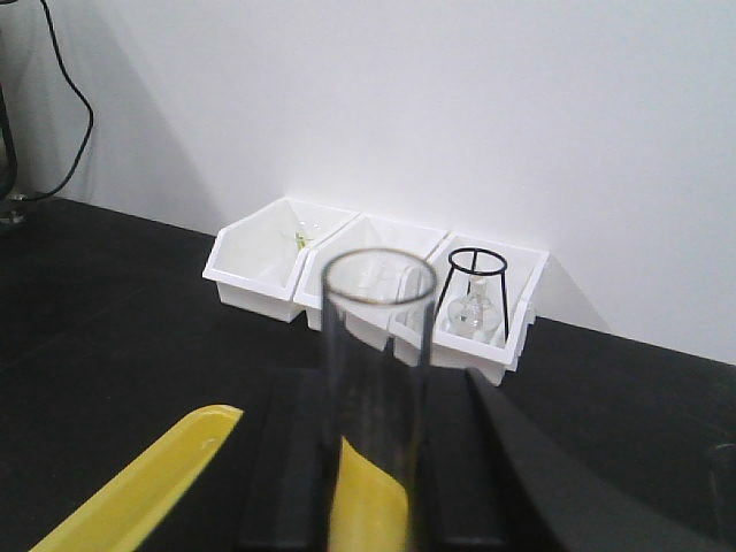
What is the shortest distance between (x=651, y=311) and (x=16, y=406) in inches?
33.81

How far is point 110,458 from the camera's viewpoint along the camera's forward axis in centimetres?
61.3

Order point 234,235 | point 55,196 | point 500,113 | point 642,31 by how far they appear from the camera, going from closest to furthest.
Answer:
point 642,31, point 500,113, point 234,235, point 55,196

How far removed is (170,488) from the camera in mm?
581

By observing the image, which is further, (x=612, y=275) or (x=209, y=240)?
(x=209, y=240)

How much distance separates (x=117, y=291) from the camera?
938 millimetres

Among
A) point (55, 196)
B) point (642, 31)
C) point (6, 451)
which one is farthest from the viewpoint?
point (55, 196)

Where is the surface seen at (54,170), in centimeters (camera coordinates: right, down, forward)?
(-70.0, -19.8, 128.0)

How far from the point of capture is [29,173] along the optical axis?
131.9 centimetres

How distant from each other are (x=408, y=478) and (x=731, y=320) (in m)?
0.87

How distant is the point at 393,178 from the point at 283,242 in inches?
9.45

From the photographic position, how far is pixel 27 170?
1.32 m

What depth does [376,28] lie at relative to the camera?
33.81 inches

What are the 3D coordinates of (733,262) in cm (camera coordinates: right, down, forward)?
(49.6, 0.5, 77.7)

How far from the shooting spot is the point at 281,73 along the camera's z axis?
0.95m

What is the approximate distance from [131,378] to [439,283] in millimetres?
424

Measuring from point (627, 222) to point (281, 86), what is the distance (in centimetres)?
58.9

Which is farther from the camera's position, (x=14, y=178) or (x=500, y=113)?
(x=14, y=178)

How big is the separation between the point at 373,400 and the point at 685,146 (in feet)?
2.59

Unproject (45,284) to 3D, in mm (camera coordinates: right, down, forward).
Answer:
(-533, 43, 947)

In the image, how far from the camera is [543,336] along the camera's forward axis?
87.1cm

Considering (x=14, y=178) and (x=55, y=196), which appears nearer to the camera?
(x=14, y=178)

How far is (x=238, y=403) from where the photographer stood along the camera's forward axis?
69.9cm
